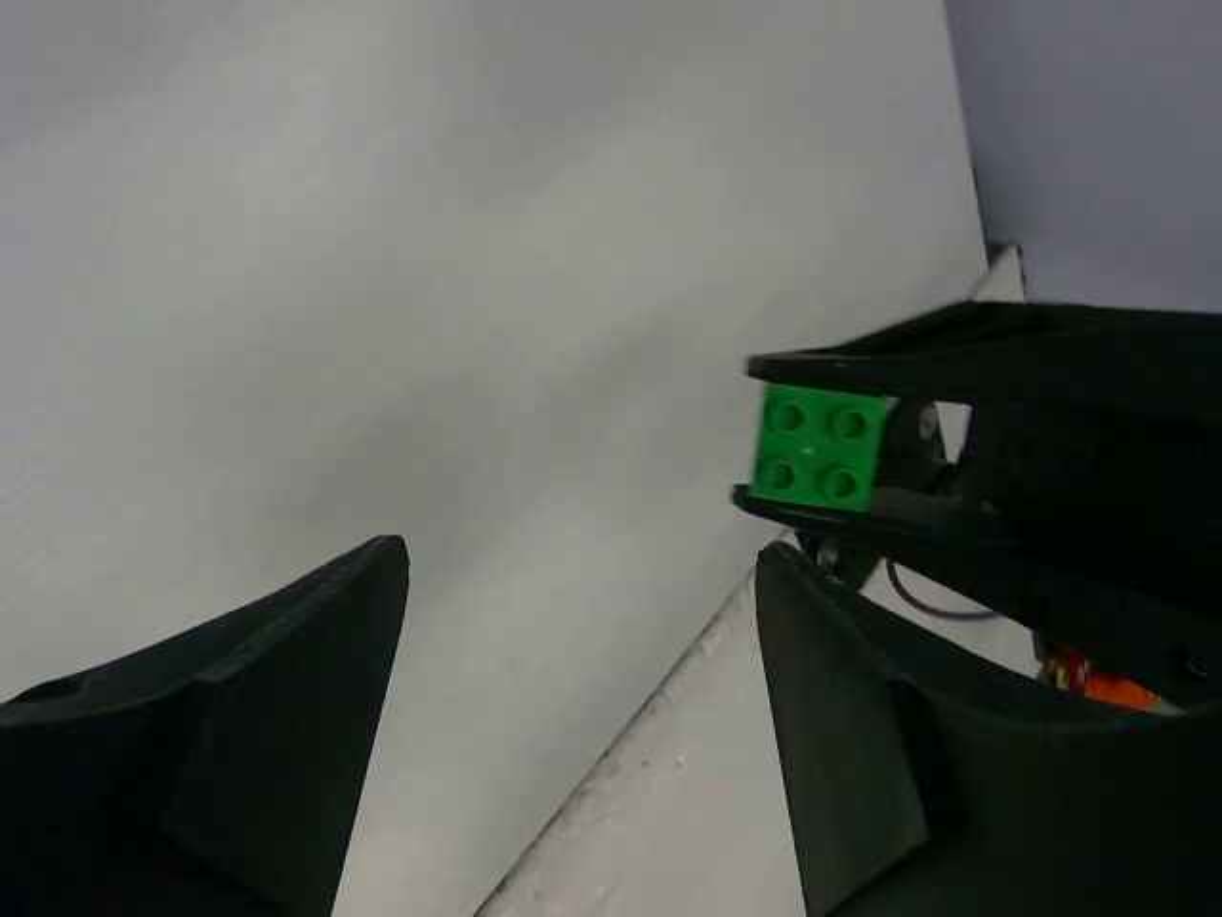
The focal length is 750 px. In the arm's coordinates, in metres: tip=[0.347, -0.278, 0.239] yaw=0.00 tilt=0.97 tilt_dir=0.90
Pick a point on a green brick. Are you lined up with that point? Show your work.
Green brick: pixel (816, 457)
Spot straight below the gripper: (243, 443)
Error right in the image ≈ 0.081 m
Error up in the image ≈ 0.012 m
Image right, in the arm's axes = (cos(yaw), sin(yaw)) = (cos(0.00), sin(0.00)) = (1.000, 0.000)
Image up, in the arm's axes = (-sin(yaw), cos(yaw)) = (0.000, 1.000)
Move = error right * image right + error up * image up = 0.081 * (1.000, 0.000) + 0.012 * (0.000, 1.000) = (0.081, 0.012) m
New position = tip + move = (0.347, -0.278) + (0.081, 0.012) = (0.428, -0.266) m
Distance to move = sqrt(0.081^2 + 0.012^2) = 0.082 m
Lined up (within 0.02 m)? 0.082 >= 0.02, so no
